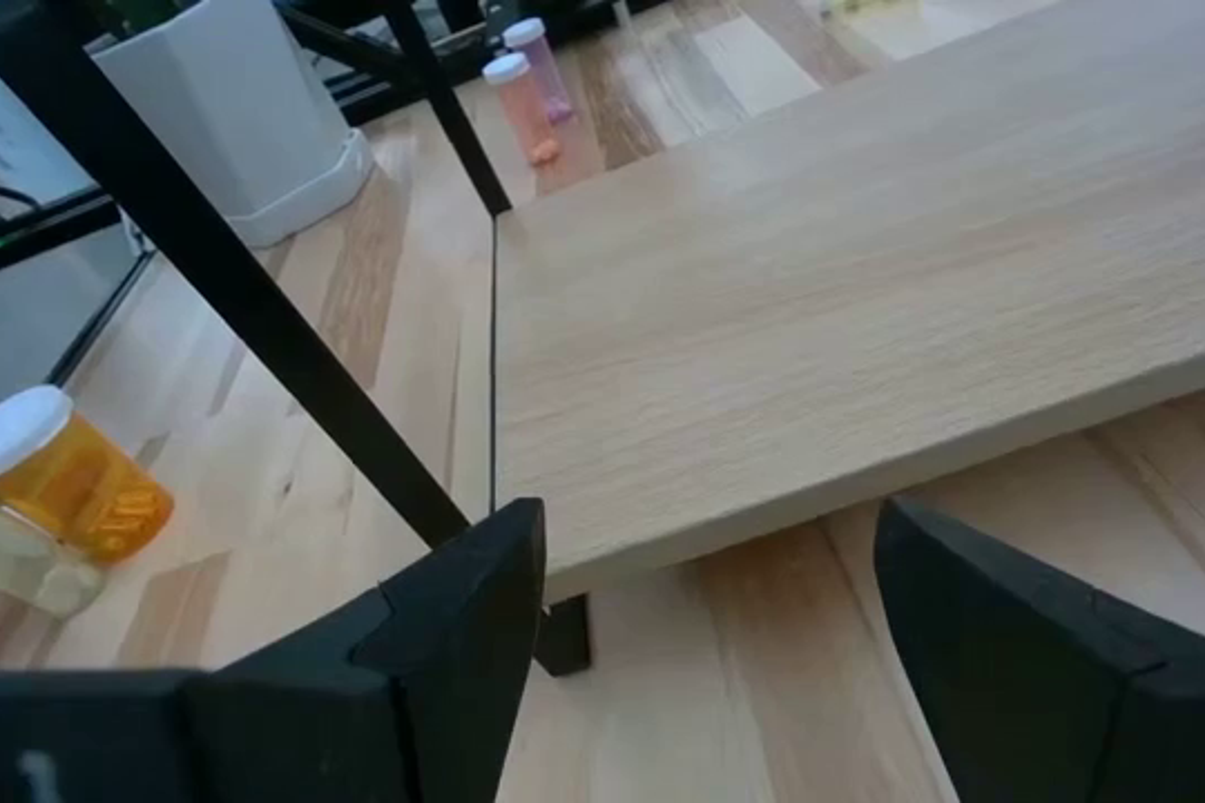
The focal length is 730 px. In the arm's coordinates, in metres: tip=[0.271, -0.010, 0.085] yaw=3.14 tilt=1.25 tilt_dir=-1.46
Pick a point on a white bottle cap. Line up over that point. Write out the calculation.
White bottle cap: pixel (25, 420)
Going straight down, the gripper lands at: (822, 776)
Gap right in the picture: about -0.267 m
Gap up in the picture: about 0.135 m
Picture right, in the arm's axes = (cos(yaw), sin(yaw)) = (cos(3.14), sin(3.14)) = (-1.000, 0.002)
Picture up, in the arm's axes = (-sin(yaw), cos(yaw)) = (-0.002, -1.000)
Move = gap right * picture right + gap up * picture up = -0.267 * (-1.000, 0.002) + 0.135 * (-0.002, -1.000) = (0.267, -0.136) m
Goal = tip + move = (0.271, -0.010) + (0.267, -0.136) = (0.538, -0.146) m
Distance to move = sqrt(0.267^2 + (-0.136)^2) = 0.300 m
Lined up before the move (within 0.02 m)? 0.300 >= 0.02, so no
